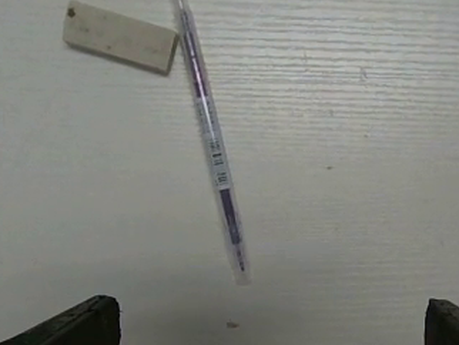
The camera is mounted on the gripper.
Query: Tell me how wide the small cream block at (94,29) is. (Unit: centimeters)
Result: 2.0
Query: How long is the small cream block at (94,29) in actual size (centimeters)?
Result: 5.5
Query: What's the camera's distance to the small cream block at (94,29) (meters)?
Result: 0.275
